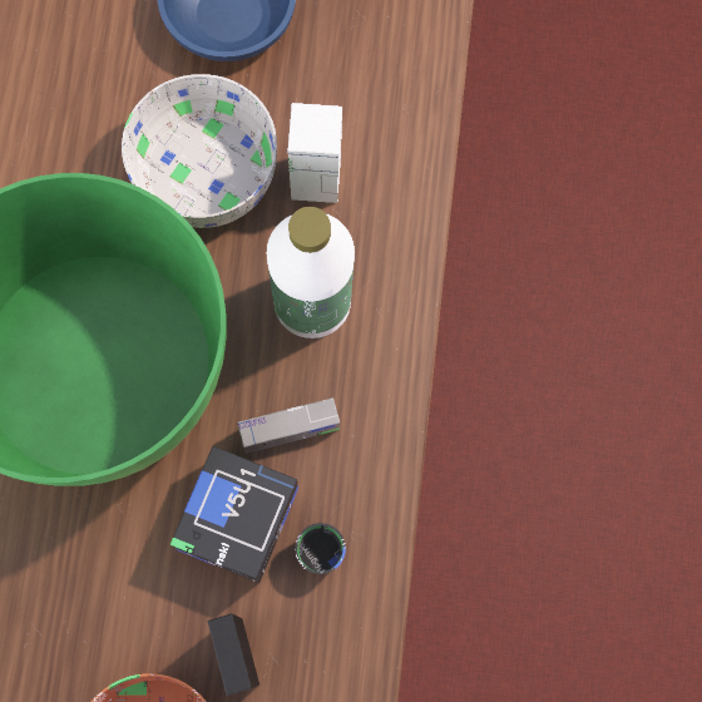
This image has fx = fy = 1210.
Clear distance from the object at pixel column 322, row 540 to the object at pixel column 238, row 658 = 6.1 centimeters
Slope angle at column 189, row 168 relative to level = 0 degrees
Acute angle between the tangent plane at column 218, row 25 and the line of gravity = 90 degrees
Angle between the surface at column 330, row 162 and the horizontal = 90 degrees
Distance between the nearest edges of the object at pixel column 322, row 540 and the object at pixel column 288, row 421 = 7.3 centimeters
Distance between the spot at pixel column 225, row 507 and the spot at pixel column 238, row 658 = 12.9 centimeters
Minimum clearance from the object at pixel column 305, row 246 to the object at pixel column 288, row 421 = 5.9 centimeters
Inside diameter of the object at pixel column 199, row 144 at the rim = 12.4 centimeters
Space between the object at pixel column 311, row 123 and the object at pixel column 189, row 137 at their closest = 1.2 centimeters
